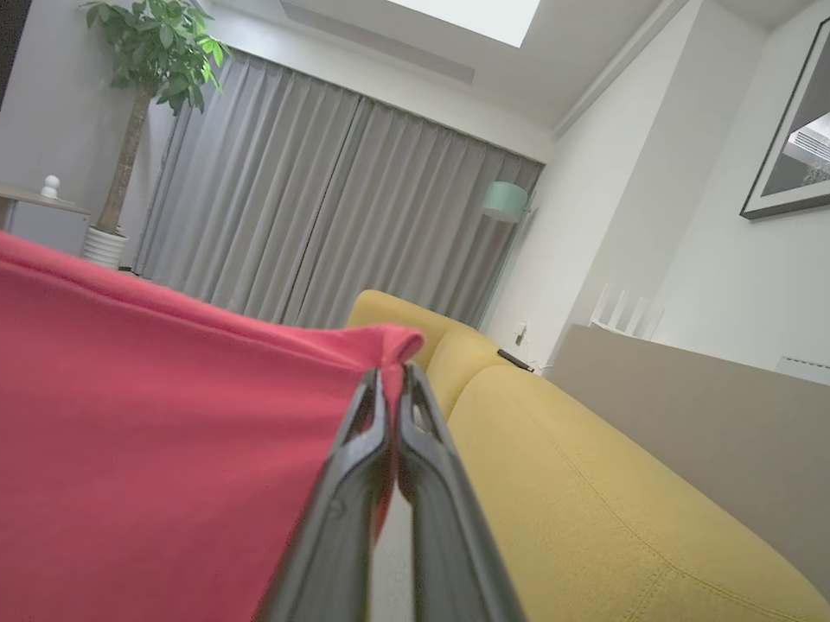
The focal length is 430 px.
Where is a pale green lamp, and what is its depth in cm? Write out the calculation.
Pixel: (505, 199)
Opposite edges: (487, 194), (527, 210)
Span in the image = √((527 − 487)² + (210 − 194)²) = 43 px
Real span ≈ 29.0 cm
Depth = focal length × real span / span in the image = 430 × 29.0 / 43 = 290.0 cm
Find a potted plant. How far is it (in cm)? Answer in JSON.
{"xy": [167, 53], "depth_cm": 255.5}
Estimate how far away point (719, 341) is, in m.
1.163
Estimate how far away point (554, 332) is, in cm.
167.3
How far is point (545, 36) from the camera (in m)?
2.325
